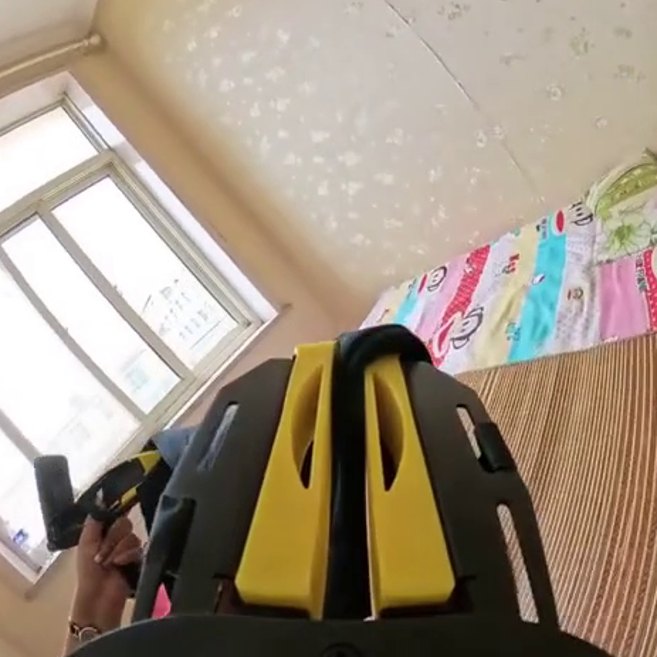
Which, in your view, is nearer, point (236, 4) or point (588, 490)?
point (588, 490)

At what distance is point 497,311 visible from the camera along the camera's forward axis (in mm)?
1016

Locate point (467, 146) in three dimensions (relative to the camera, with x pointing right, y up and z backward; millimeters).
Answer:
(472, 632, -1252)

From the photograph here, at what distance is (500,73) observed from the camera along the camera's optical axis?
1026 millimetres

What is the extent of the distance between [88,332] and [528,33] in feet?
6.986

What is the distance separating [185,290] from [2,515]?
145.3cm

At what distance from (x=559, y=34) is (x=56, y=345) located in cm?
228.5

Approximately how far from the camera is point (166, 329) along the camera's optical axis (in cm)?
199.0

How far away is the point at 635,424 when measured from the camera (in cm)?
45.9

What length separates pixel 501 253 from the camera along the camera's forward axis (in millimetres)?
1271

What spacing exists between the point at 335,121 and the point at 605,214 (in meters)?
1.060

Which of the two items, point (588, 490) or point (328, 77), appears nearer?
point (588, 490)

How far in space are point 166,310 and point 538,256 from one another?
175.4cm

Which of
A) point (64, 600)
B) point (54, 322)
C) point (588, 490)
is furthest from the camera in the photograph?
point (54, 322)

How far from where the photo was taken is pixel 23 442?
143.0 cm

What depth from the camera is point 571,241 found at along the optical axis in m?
1.001

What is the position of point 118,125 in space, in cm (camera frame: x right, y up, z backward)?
(-116.1, 113.3, -189.1)

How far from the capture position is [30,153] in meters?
1.793

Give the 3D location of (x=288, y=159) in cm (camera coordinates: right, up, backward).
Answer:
(-18.5, 77.4, -174.3)

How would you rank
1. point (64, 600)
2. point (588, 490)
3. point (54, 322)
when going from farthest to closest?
point (54, 322) → point (64, 600) → point (588, 490)

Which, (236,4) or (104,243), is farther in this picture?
(104,243)

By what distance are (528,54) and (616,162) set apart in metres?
0.419

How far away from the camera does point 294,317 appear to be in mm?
2082
